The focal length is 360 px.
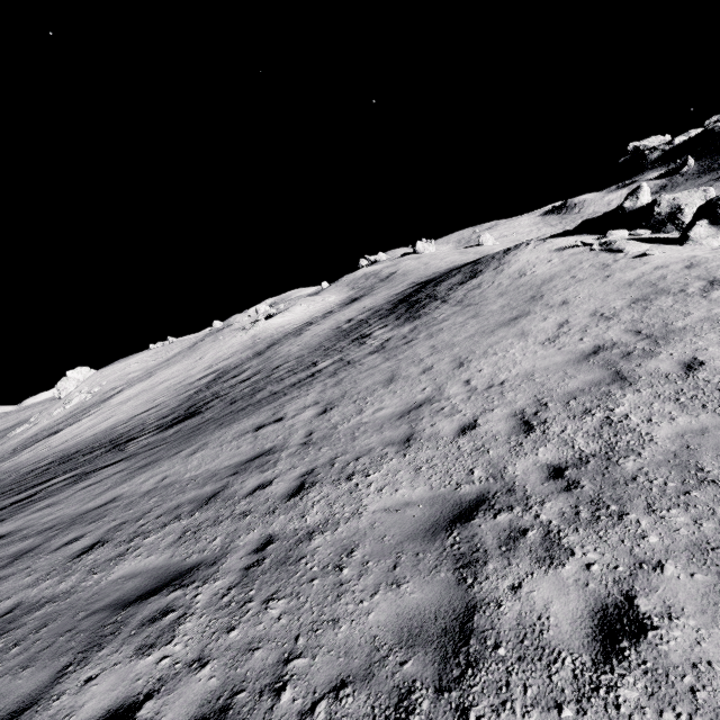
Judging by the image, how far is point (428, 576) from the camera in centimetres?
362

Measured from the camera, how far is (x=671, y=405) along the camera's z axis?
551 cm

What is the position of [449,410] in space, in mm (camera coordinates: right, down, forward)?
(1922, 1076, 7738)

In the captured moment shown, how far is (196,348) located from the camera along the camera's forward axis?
4478 centimetres

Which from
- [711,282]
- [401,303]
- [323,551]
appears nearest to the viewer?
[323,551]

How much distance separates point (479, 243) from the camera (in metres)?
65.8

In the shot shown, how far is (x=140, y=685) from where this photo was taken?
3.27 m

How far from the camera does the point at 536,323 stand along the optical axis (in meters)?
11.1

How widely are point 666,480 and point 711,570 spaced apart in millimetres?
1369

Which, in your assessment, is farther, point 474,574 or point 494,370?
point 494,370

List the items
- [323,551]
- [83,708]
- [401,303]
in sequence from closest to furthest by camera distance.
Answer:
[83,708]
[323,551]
[401,303]

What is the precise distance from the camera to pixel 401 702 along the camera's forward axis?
8.27 ft

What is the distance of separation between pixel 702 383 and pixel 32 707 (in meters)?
9.36

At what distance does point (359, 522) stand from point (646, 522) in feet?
10.6

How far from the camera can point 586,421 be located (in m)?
5.73

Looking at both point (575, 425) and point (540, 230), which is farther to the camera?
point (540, 230)

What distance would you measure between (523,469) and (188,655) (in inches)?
176

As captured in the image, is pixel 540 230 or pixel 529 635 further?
pixel 540 230

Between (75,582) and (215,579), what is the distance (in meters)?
2.96

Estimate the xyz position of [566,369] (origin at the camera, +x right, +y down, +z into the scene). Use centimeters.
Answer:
(450, 21, 786)

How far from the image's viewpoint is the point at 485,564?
11.7ft

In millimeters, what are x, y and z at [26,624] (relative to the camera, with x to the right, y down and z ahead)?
(-4481, 3559, 4836)

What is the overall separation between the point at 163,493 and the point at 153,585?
13.1 feet
